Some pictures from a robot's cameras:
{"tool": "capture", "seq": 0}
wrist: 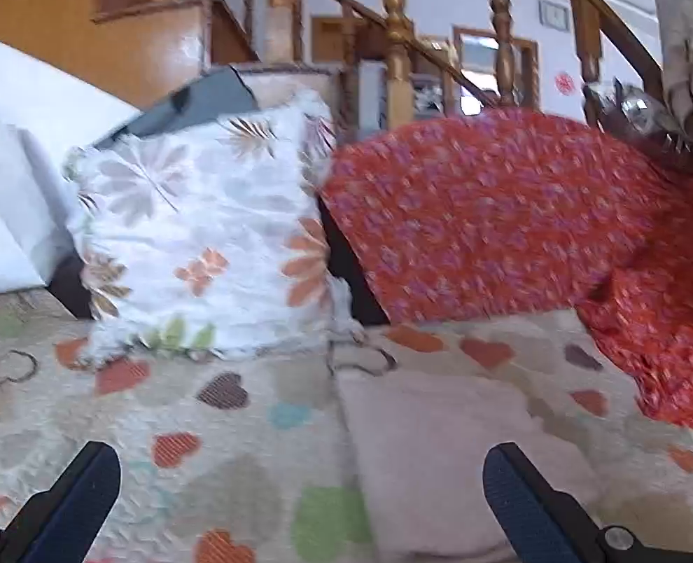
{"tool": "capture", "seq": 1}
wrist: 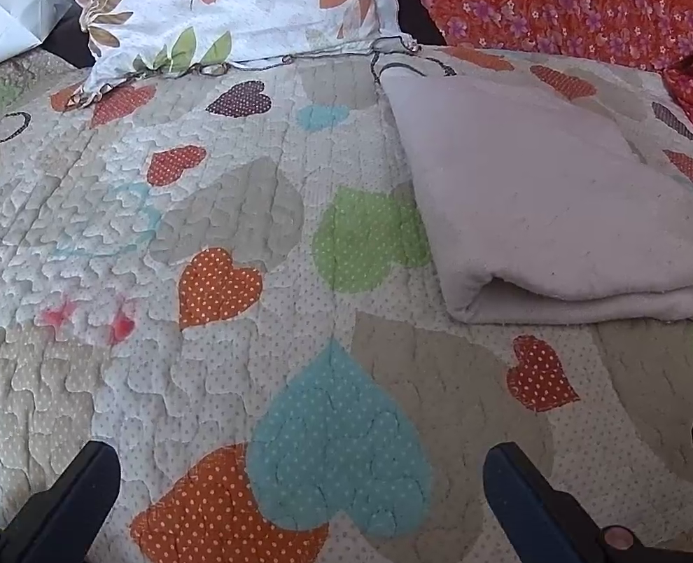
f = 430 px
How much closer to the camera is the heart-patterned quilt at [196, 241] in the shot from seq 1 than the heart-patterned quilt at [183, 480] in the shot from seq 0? 10.2 cm
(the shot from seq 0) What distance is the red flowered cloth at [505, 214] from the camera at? roughly 72.3 cm
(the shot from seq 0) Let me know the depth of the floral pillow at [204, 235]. roughly 61.7 cm
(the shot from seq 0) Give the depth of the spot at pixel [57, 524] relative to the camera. roughly 6.0 cm
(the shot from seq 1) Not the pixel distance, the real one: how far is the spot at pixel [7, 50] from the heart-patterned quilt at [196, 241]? roughly 62.5 cm
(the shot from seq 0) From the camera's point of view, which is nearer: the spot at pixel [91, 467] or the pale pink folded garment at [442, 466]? the spot at pixel [91, 467]
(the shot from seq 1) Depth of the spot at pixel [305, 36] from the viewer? roughly 46.7 cm
